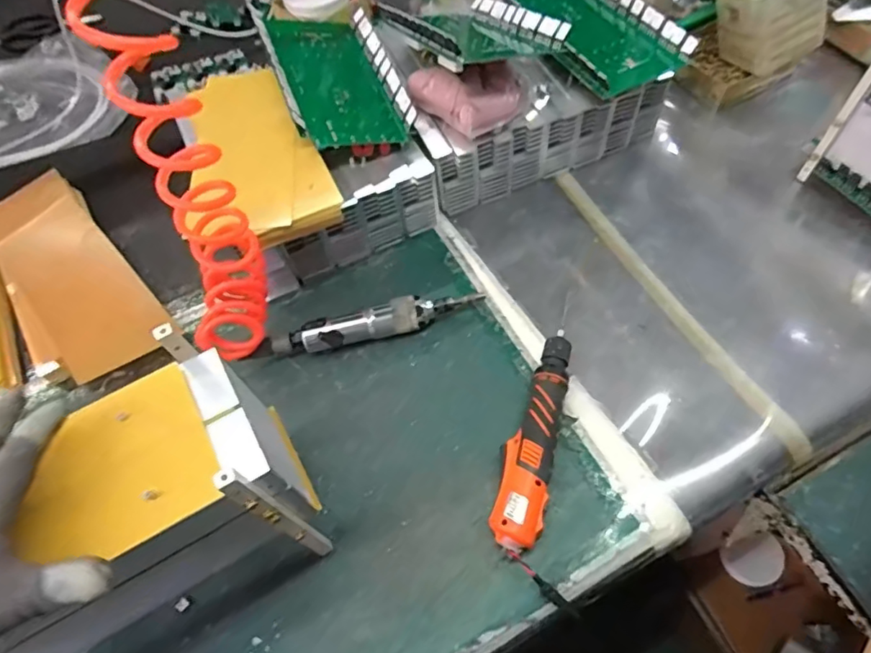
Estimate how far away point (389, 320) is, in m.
0.631
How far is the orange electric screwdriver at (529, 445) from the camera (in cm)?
57.8
